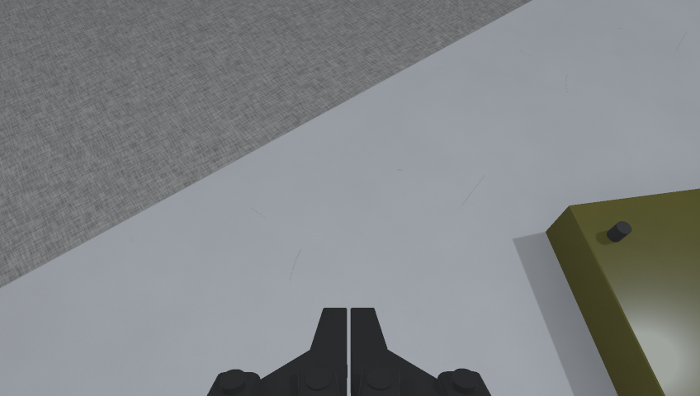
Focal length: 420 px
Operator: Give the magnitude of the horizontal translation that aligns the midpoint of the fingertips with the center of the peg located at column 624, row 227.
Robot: 5.0 inches
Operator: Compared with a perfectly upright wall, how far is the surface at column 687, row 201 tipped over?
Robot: 90 degrees
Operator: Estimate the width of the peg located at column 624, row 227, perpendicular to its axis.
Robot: 0.2 inches
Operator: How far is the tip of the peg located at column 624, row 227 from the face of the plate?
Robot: 0.3 inches
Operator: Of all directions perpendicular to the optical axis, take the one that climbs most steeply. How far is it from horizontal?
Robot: 32 degrees
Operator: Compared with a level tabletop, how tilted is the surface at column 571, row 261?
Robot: 90 degrees
